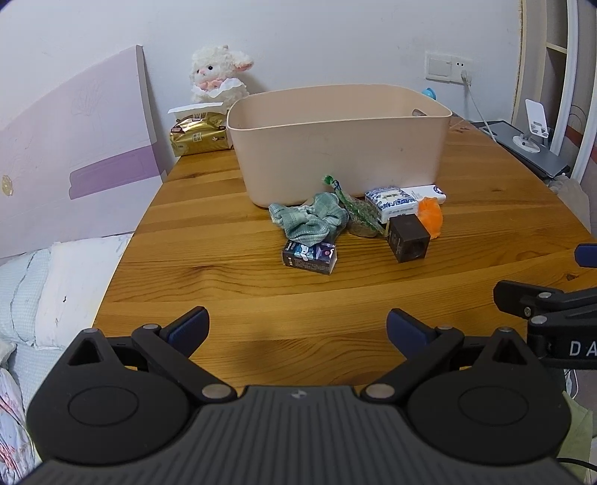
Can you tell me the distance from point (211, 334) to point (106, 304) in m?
0.150

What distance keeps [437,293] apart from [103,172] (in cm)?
84.2

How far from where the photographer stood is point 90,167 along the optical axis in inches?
24.69

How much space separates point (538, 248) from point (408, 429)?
359 millimetres

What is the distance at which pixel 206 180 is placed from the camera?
1.450ft

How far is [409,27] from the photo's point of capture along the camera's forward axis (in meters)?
0.540

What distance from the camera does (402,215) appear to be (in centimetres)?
28.1

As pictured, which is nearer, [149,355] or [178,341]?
[149,355]

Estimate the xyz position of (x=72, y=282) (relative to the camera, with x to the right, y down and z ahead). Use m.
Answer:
(-0.702, 0.127, 0.644)

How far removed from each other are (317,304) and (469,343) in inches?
6.76

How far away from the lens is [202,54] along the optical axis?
1.634ft

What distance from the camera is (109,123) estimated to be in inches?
22.54

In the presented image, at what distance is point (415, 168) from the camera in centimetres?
32.5

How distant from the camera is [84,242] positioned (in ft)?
2.452

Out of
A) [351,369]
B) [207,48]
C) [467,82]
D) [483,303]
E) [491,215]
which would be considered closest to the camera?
[351,369]

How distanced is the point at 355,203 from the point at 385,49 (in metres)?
0.590

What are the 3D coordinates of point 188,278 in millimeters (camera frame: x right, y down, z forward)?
(-120, 40, 283)

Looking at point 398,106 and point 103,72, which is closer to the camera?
point 398,106

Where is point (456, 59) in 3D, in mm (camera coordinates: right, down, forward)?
(459, -532, 590)

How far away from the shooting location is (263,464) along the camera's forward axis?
38 millimetres

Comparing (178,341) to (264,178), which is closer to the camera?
(178,341)

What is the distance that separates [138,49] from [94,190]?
434 mm

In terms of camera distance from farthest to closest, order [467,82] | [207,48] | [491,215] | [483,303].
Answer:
1. [467,82]
2. [207,48]
3. [491,215]
4. [483,303]
